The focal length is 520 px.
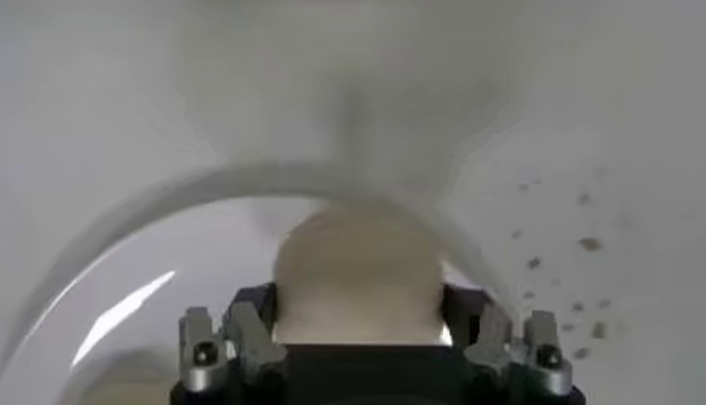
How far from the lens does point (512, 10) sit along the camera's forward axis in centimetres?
39.2

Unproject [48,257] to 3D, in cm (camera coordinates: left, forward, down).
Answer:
(20.0, 33.4, 3.6)

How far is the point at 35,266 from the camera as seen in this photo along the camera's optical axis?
13.08 inches

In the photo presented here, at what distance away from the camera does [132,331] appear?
33.1 cm

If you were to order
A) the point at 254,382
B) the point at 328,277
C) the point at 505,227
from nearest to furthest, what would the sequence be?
the point at 254,382, the point at 328,277, the point at 505,227

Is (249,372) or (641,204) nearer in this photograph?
(249,372)

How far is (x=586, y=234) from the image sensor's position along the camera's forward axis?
38.6 cm

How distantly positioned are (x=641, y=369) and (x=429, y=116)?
0.24 metres

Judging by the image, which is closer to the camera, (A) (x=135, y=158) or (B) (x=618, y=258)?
(A) (x=135, y=158)

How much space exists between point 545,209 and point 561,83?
98 millimetres

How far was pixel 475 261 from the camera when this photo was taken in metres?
0.37

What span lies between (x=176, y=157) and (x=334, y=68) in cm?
12.8

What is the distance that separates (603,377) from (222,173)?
305mm

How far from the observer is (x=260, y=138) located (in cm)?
35.8

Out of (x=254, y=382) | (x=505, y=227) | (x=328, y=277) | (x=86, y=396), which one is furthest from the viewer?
(x=505, y=227)

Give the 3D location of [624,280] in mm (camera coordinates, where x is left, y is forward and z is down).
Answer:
(-198, 387, 57)

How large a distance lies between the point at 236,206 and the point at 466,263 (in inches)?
6.48

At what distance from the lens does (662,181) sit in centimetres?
39.8

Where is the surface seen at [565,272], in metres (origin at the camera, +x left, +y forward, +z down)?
(-0.153, 0.381, 0.050)

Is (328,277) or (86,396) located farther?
(86,396)

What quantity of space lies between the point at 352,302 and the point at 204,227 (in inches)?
5.96

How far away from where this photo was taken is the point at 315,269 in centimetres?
22.6

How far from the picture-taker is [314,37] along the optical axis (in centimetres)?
36.9
